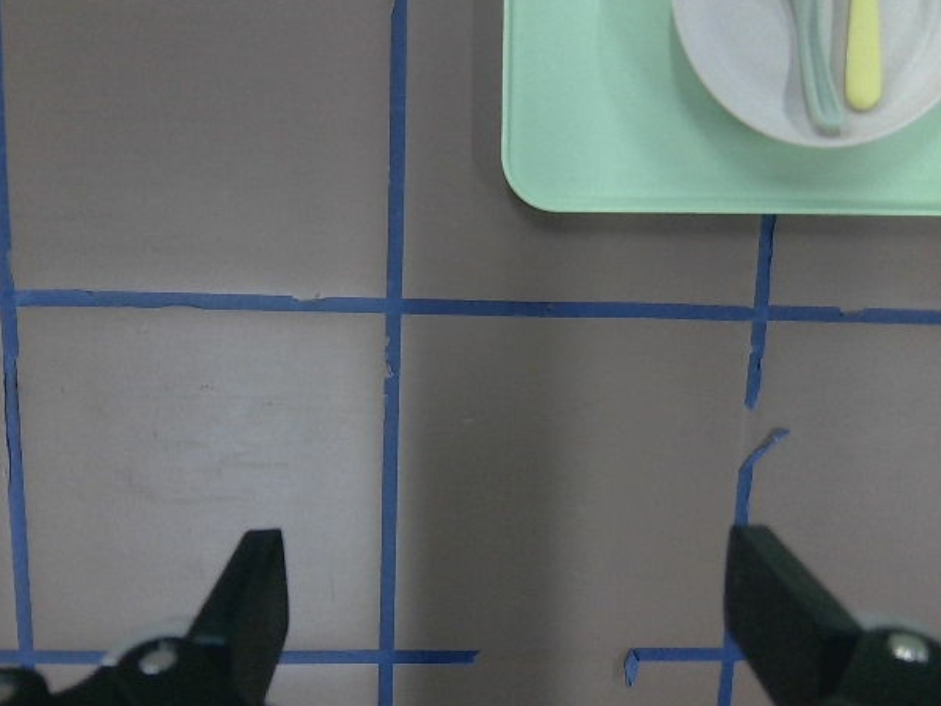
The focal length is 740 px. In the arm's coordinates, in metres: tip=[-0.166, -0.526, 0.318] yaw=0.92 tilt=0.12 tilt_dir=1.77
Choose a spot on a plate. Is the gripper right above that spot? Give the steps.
Plate: pixel (740, 44)
Spot straight below the gripper: (443, 371)
Offset right in the image ≈ 0.182 m
Offset up in the image ≈ 0.195 m
Image right, in the arm's axes = (cos(yaw), sin(yaw)) = (cos(0.92), sin(0.92)) = (0.606, 0.796)
Image up, in the arm's axes = (-sin(yaw), cos(yaw)) = (-0.796, 0.606)
Move = offset right × image right + offset up × image up = 0.182 × (0.606, 0.796) + 0.195 × (-0.796, 0.606) = (-0.045, 0.263) m
New position = tip + move = (-0.166, -0.526) + (-0.045, 0.263) = (-0.211, -0.263) m
Length of the move = √((-0.045)² + 0.263²) = 0.267 m
Lined up (within 0.02 m)? 0.267 ≥ 0.02, so no
